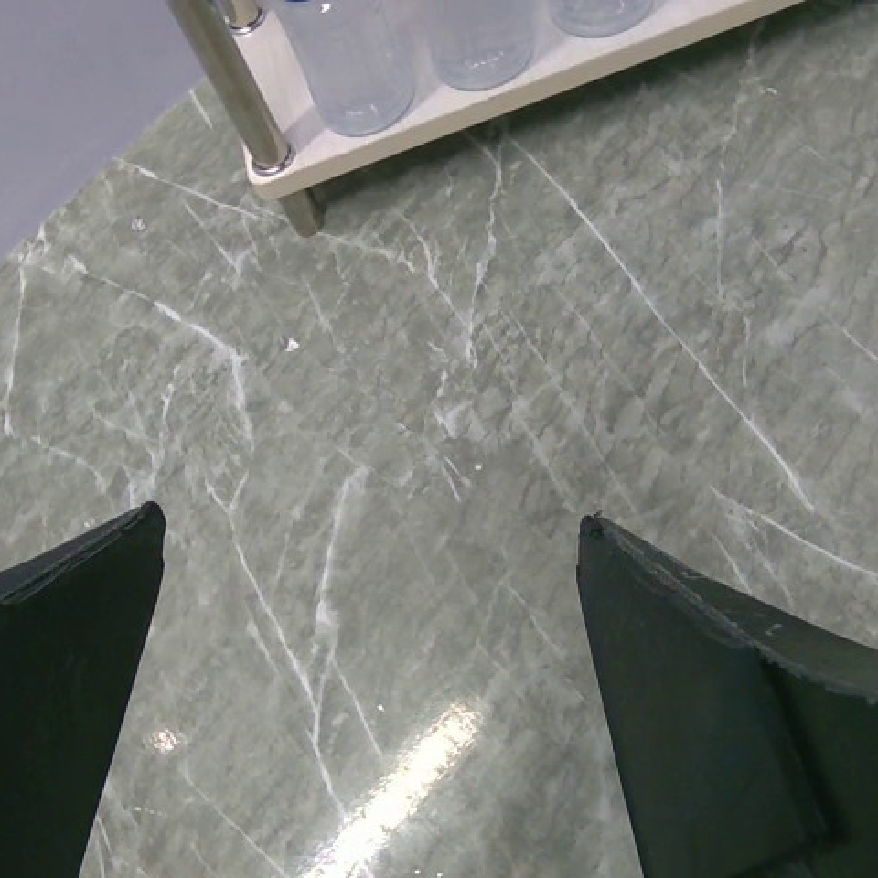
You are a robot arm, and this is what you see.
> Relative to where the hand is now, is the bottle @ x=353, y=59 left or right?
left
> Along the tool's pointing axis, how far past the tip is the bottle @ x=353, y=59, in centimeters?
36.1
